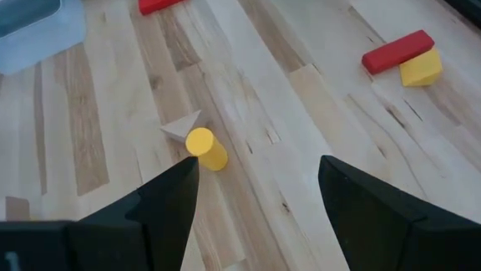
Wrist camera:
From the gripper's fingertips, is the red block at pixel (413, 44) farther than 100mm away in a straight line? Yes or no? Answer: yes
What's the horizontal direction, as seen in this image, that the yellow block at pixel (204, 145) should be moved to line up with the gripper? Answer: right
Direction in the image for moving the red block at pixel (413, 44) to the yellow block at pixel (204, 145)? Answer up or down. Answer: down
